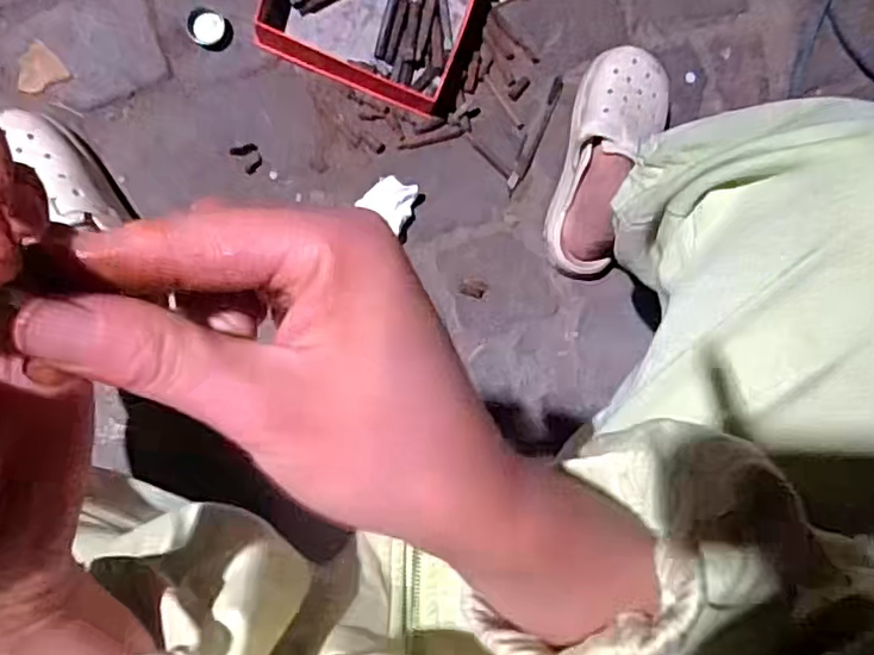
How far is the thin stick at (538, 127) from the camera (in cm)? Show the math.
Edge pixels: (560, 75), (510, 192)
Physical span: about 14.7 cm
Span in pixels = sqrt((560 - 510)^2 + (192 - 75)^2) = 127 px
Focal length: about 690 px
Distance = focal length * physical span / span in pixels = 690 * 14.7 / 127 = 79.9 cm
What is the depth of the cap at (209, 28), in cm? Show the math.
Edge pixels: (187, 27), (226, 27)
Physical span: about 4.3 cm
Span in pixels = 226 - 187 = 39 px
Distance = focal length * physical span / span in pixels = 690 * 4.3 / 39 = 76.1 cm
